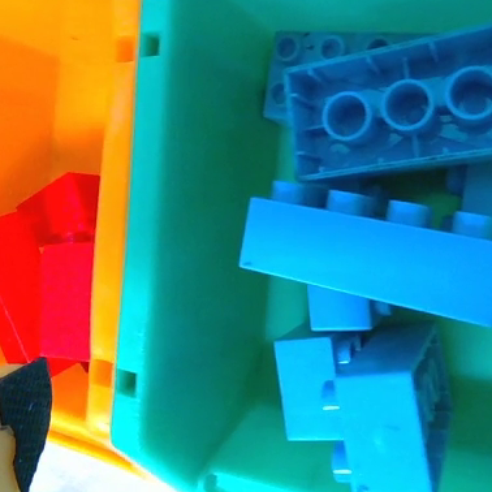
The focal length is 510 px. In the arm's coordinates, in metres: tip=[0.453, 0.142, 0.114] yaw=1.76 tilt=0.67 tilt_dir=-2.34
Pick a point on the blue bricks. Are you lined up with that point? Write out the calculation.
Blue bricks: pixel (374, 257)
Spot straight below the gripper: (369, 330)
Offset right in the image ≈ 0.009 m
Offset up in the image ≈ 0.023 m
Image right, in the arm's axes = (cos(yaw), sin(yaw)) = (cos(1.76), sin(1.76)) = (-0.188, 0.982)
Image up, in the arm's axes = (-sin(yaw), cos(yaw)) = (-0.982, -0.188)
Move = offset right × image right + offset up × image up = 0.009 × (-0.188, 0.982) + 0.023 × (-0.982, -0.188) = (-0.024, 0.005) m
New position = tip + move = (0.453, 0.142) + (-0.024, 0.005) = (0.429, 0.147) m
Length of the move = √((-0.024)² + 0.005²) = 0.025 m
Lined up (within 0.02 m)? 0.025 ≥ 0.02, so no
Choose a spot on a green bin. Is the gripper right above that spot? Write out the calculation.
Green bin: pixel (185, 73)
Spot straight below the gripper: (369, 330)
Offset right in the image ≈ -0.039 m
Offset up in the image ≈ 0.072 m
Image right, in the arm's axes = (cos(yaw), sin(yaw)) = (cos(1.76), sin(1.76)) = (-0.188, 0.982)
Image up, in the arm's axes = (-sin(yaw), cos(yaw)) = (-0.982, -0.188)
Move = offset right × image right + offset up × image up = -0.039 × (-0.188, 0.982) + 0.072 × (-0.982, -0.188) = (-0.063, -0.052) m
New position = tip + move = (0.453, 0.142) + (-0.063, -0.052) = (0.390, 0.090) m
Length of the move = √((-0.063)² + (-0.052)²) = 0.082 m
Lined up (within 0.02 m)? 0.082 ≥ 0.02, so no
